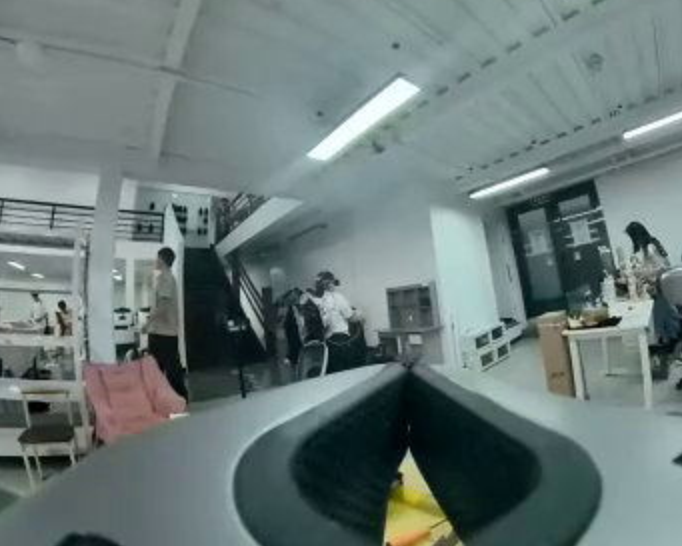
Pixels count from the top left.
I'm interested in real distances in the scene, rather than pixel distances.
Prompt: Find the distance between the point at (519,85) and the point at (155,235). Tell me briefly.
Response: Close to 28 ft.

Prompt: Tell me how far into the scene the point at (519,85) sits, measured from the camera. Tell me briefly.
Response: Estimated at 7 ft.

Prompt: Is the point at (133,255) less than 10 ft from the camera? Return a boolean.
Response: False

Prompt: the depth at the point at (615,227)? Answer in a sentence.
Response: It's 12 ft away.

Prompt: distance camera the point at (155,39)
Tell me briefly.
Response: 5 ft or so.

